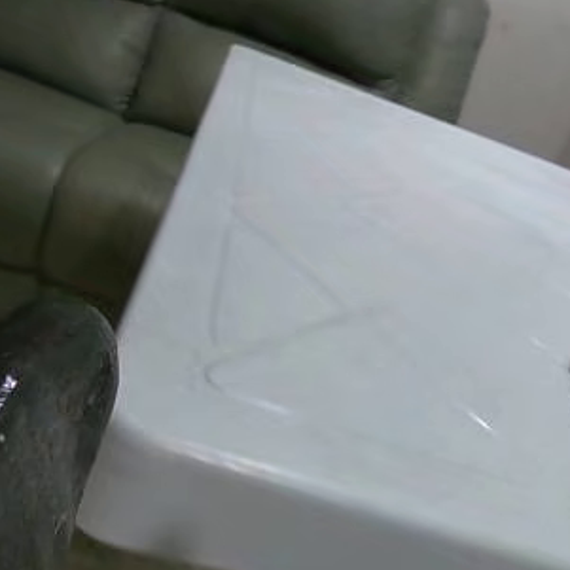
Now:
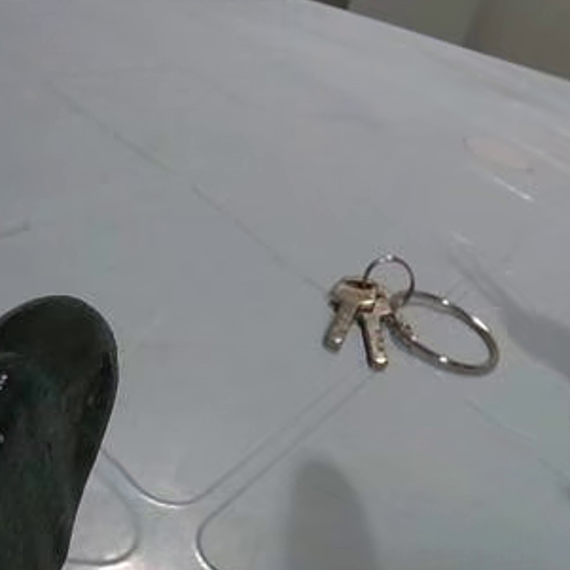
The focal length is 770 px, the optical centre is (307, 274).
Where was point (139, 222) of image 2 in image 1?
[447, 314]
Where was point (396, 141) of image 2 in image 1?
[569, 262]
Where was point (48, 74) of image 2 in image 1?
[338, 197]
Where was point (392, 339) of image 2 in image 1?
out of view
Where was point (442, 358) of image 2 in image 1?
out of view
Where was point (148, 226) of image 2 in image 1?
[454, 317]
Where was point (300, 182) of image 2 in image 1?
[523, 292]
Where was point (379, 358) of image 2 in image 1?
out of view
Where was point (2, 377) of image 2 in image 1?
on the gripper
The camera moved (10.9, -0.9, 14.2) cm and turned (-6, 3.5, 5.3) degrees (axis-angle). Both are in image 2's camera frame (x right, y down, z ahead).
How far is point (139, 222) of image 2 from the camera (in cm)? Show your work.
Match in image 1: (447, 314)
Lens distortion: small
Without the rotation = (447, 314) rotated by (6, -3.5, -5.3) degrees = (398, 223)
Shift in x = 398 - 139 = 259 px
Pixels from centre = 398 - 307 = 91 px
Depth = (focal length × move right - pixels from centre × move ahead) / shift = (770 × 10.9 - 91 × 14.2) / 259 = (8393 - 1292.2) / 259 = 7100.8 / 259 = 27.4 cm
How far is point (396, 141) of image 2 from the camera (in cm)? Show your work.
Match in image 1: (569, 262)
Lens distortion: small
Without the rotation = (569, 262) rotated by (6, -3.5, -5.3) degrees = (514, 160)
Shift in x = 514 - 396 = 118 px
Pixels from centre = 514 - 307 = 207 px
Depth = (focal length × move right - pixels from centre × move ahead) / shift = (770 × 10.9 - 207 × 14.2) / 118 = (8393 - 2939.4) / 118 = 5453.6 / 118 = 46.2 cm
